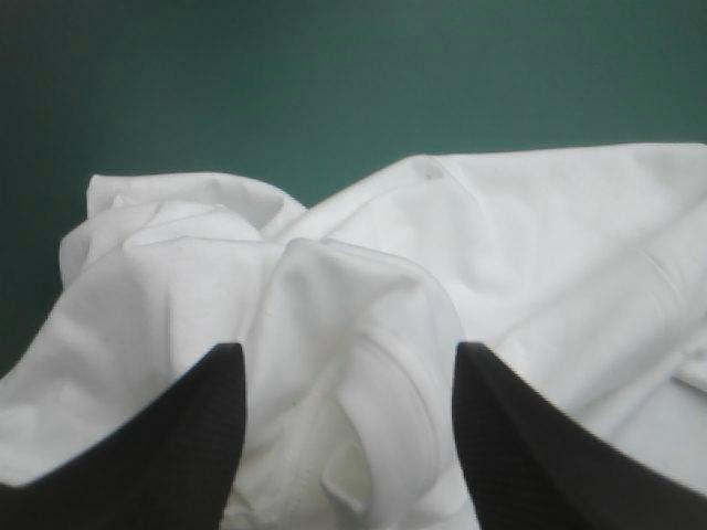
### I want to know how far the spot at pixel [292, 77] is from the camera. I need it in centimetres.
29.7 cm.

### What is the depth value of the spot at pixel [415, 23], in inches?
12.7 in.

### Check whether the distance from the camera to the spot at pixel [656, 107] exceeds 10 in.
Yep.

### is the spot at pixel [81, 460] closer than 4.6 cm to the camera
Nope.

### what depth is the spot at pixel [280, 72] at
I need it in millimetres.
297 mm.

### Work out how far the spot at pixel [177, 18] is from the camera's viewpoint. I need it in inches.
11.7 in.

